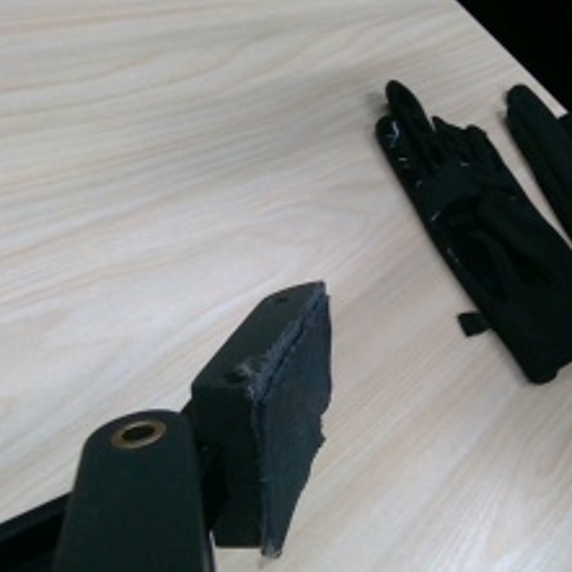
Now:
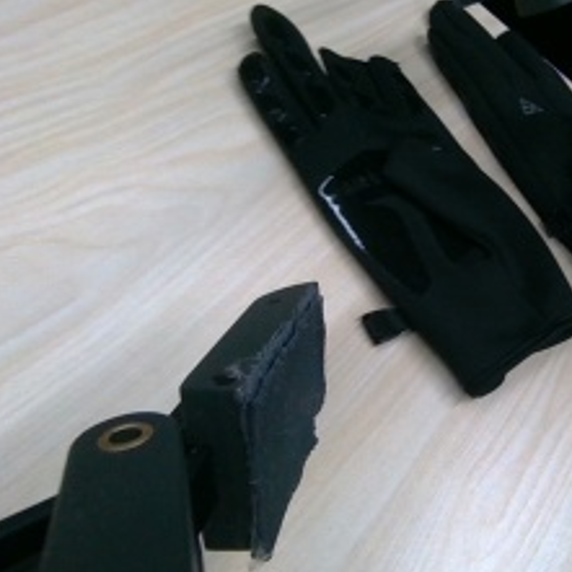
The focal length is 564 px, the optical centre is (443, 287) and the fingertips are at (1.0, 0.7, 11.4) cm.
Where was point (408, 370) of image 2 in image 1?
[490, 357]
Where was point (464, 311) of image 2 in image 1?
[531, 321]
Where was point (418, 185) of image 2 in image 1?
[499, 225]
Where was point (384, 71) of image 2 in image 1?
[477, 137]
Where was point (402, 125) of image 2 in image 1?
[490, 179]
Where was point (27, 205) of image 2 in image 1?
[244, 208]
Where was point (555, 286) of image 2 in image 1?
out of view
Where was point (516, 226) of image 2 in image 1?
[569, 264]
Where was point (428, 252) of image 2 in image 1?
[506, 275]
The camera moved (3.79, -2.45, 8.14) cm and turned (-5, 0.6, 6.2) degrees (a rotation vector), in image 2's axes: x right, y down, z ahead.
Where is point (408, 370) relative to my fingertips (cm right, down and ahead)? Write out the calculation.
In image 1: (490, 357)
Lens distortion: small
With the camera's turn undone = (490, 357) rotated by (5, -0.6, -6.2) degrees = (488, 302)
Parallax in x = 488 - 408 = 80 px
Pixels from centre = 488 - 443 = 45 px
Depth = (focal length * move right - pixels from centre * move ahead) / parallax = (564 * 3.79 - 45 * 8.14) / 80 = (2137.56 - 366.3) / 80 = 1771.26 / 80 = 22.1 cm
Right of the camera = (x - centre x) * depth / focal length = (408 - 443) * 22.1 / 564 = -1.4 cm
Down from the camera = (y - centre y) * depth / focal length = (370 - 287) * 22.1 / 564 = 3.3 cm
Offset = (right, down, depth) - fingertips = (-1.4, 3.3, 22.1) - (1.0, 0.7, 11.4) = (-2.4, 2.6, 10.7) cm
Is that point where the fingertips would close? no
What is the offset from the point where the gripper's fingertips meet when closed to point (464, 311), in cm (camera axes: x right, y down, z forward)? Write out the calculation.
In image 1: (531, 321)
Lens distortion: small
With the camera's turn undone = (531, 321) rotated by (5, -0.6, -6.2) degrees = (525, 262)
Parallax in x = 525 - 464 = 61 px
Pixels from centre = 525 - 443 = 82 px
Depth = (focal length * move right - pixels from centre * move ahead) / parallax = (564 * 3.79 - 82 * 8.14) / 61 = (2137.56 - 667.48) / 61 = 1470.08 / 61 = 24.1 cm
Right of the camera = (x - centre x) * depth / focal length = (464 - 443) * 24.1 / 564 = 0.9 cm
Down from the camera = (y - centre y) * depth / focal length = (311 - 287) * 24.1 / 564 = 1.0 cm
Offset = (right, down, depth) - fingertips = (0.9, 1.0, 24.1) - (1.0, 0.7, 11.4) = (-0.1, 0.3, 12.7) cm
Is that point where the fingertips would close? no
